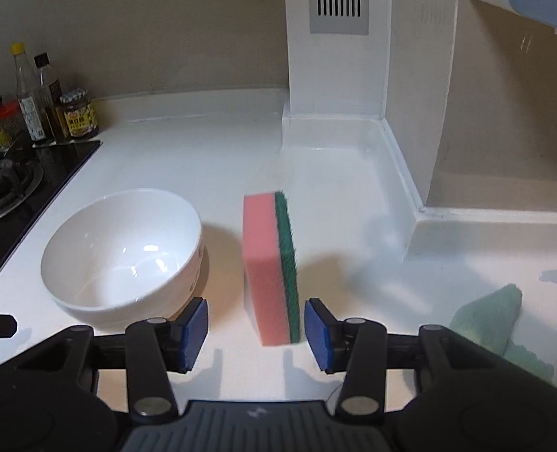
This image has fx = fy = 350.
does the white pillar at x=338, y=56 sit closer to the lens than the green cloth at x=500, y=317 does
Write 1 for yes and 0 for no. 0
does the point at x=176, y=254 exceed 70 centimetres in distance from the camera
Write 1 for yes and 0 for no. 0
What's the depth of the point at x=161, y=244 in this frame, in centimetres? 35.6 centimetres
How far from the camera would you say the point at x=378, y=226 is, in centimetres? 40.4 centimetres
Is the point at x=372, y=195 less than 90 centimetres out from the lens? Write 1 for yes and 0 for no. 1
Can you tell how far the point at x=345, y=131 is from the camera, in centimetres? 52.1 centimetres
